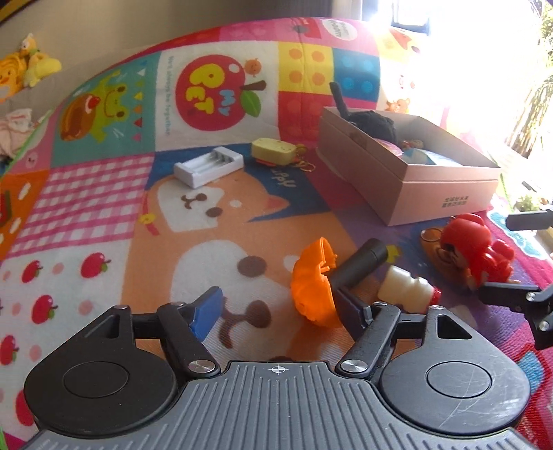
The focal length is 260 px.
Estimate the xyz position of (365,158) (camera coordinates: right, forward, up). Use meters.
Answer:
(0.095, 0.258, 0.076)

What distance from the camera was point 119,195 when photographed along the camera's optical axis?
0.886ft

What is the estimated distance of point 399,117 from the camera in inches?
14.55

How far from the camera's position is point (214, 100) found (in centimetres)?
36.2

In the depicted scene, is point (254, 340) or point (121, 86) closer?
point (254, 340)

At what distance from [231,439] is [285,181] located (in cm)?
28.0

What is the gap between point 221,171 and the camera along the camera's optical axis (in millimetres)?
298

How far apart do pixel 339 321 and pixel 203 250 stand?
12.6cm

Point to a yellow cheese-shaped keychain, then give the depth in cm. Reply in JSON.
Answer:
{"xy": [274, 150], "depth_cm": 30.3}

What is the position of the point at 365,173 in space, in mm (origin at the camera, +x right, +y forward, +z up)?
(95, 264, 60)

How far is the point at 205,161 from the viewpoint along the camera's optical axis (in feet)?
1.026

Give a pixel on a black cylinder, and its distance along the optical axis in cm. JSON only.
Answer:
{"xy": [359, 264], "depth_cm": 17.7}

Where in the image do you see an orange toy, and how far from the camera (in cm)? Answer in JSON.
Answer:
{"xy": [312, 285], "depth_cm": 14.0}

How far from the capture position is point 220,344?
147mm

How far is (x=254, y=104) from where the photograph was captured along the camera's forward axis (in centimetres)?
38.1

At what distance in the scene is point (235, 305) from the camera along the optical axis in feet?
0.560

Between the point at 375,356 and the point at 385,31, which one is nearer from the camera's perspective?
the point at 375,356

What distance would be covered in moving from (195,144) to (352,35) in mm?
364

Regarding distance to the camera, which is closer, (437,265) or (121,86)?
(437,265)

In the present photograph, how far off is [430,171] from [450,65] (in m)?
0.492

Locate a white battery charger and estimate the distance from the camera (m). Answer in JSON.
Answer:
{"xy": [209, 166], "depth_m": 0.308}
